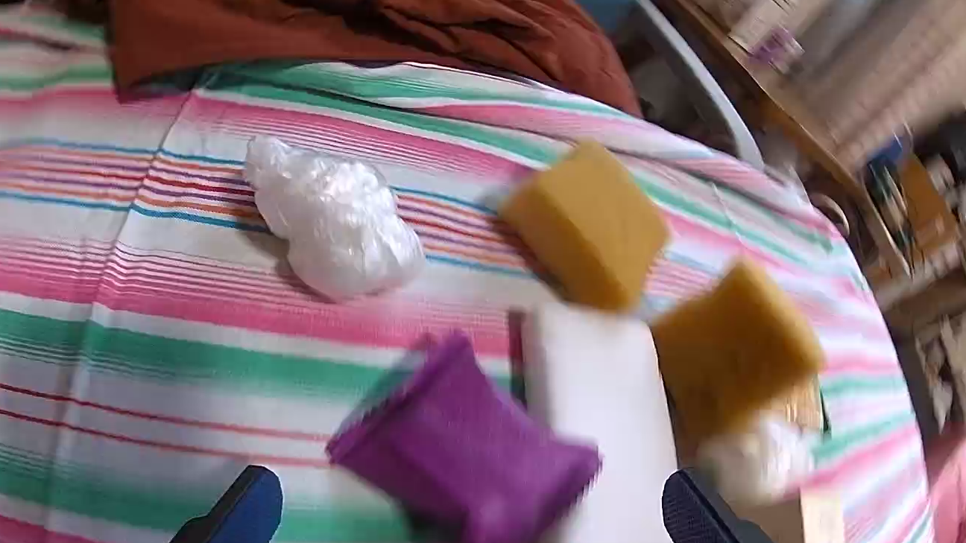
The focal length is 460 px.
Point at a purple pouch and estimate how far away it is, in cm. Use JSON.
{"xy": [450, 444], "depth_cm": 11.6}
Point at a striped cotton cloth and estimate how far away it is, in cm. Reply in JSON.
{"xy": [98, 333], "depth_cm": 10.7}
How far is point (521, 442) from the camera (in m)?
0.121
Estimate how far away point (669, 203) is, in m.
0.269
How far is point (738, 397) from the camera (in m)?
0.154
